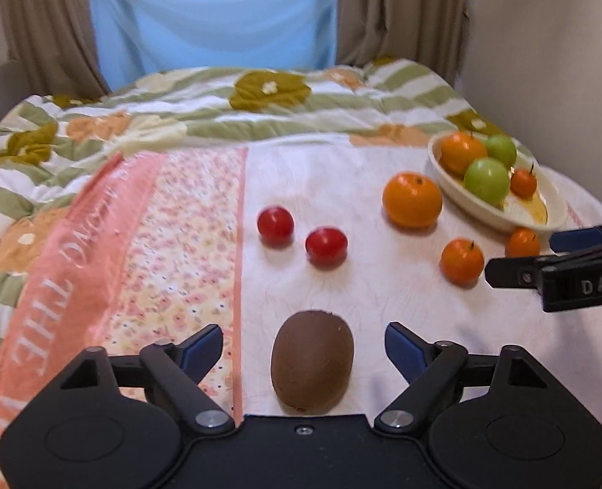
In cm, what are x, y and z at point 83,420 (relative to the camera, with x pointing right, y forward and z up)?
(-4.9, 4.9, -3.8)

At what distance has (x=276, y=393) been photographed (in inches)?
6.49

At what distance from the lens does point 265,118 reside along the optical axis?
2.629ft

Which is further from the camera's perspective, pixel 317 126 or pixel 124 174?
pixel 317 126

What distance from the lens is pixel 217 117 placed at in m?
0.829

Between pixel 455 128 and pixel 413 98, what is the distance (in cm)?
27.1

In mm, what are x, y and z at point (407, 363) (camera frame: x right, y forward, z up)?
(42, 112, -47)

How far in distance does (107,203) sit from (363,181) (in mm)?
281

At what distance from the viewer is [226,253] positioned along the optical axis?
26.2cm

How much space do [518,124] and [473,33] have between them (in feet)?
1.681

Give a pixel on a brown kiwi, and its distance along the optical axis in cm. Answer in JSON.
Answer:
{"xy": [312, 360], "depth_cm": 16.7}

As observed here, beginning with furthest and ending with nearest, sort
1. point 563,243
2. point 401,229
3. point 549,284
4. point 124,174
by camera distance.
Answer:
point 124,174
point 401,229
point 563,243
point 549,284

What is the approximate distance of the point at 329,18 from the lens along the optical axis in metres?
1.217

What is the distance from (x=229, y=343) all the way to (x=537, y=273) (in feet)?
0.635

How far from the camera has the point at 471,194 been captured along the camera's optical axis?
11.68 inches

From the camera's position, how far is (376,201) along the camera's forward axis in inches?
12.37

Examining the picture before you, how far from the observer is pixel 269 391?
0.182 meters

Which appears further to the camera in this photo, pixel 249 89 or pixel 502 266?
pixel 249 89
